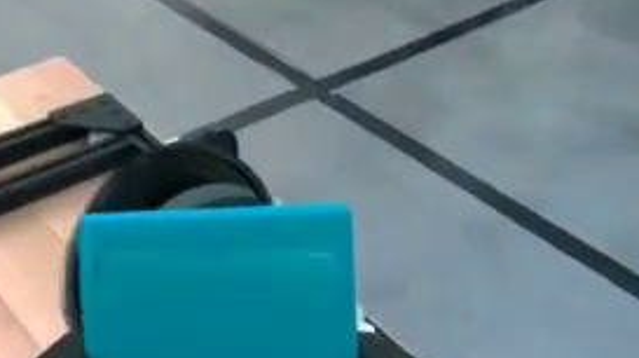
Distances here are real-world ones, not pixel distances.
Between point (x=495, y=108) and point (x=593, y=36), how far is it? Tell me briefly.
The 3D distance between point (x=593, y=36) and point (x=495, y=108) comes to 26.0 in.
Between point (x=197, y=251) and point (x=256, y=232), how far is it? Tell me briefly.
The 3D distance between point (x=256, y=232) and point (x=197, y=251) comes to 0.3 in.
Between point (x=143, y=288) and point (x=525, y=1), how far is it? Tell me briefly.
The 3D distance between point (x=525, y=1) and point (x=143, y=288) comes to 123.9 in.
Estimate how far from the lens point (x=495, y=108) is. Tell me briefly.
Point (x=495, y=108) sits 96.2 in from the camera.
